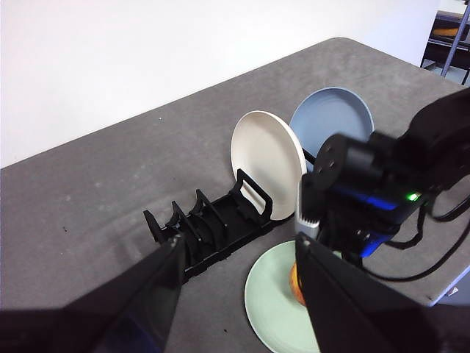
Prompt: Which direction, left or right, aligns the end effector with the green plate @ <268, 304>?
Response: right

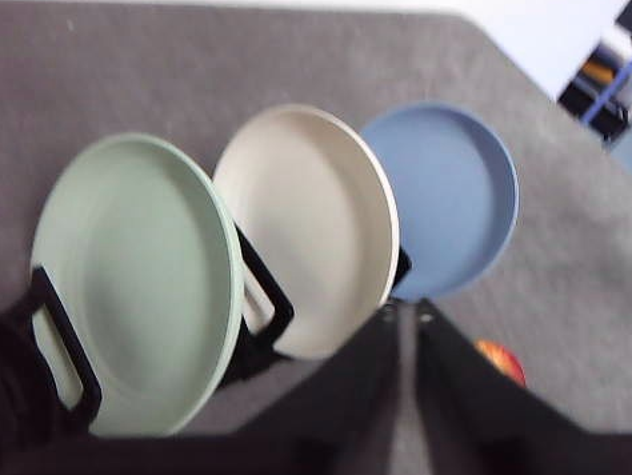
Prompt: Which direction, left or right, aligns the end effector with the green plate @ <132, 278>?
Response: left

